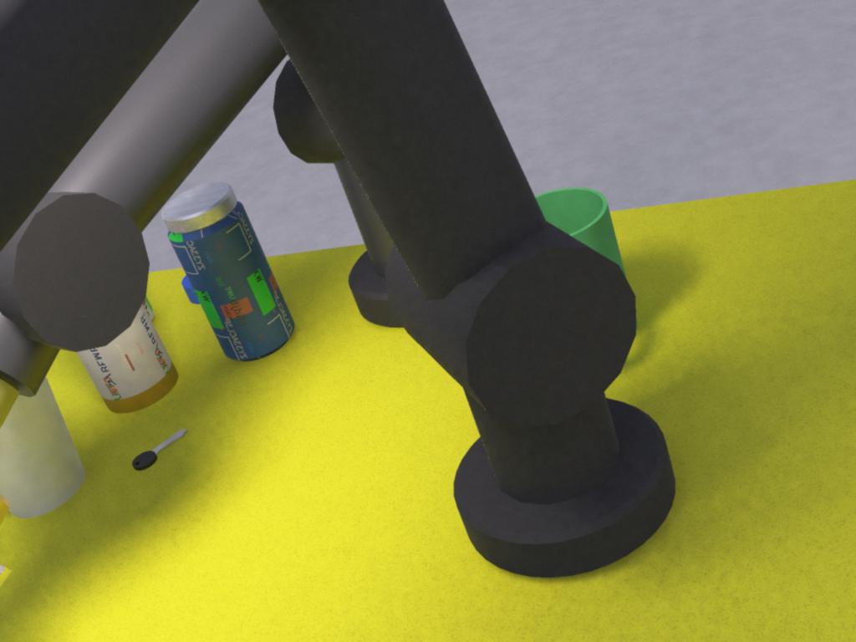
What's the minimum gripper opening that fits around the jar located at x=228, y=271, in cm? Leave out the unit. 6.5
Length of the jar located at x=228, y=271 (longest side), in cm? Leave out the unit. 15.3
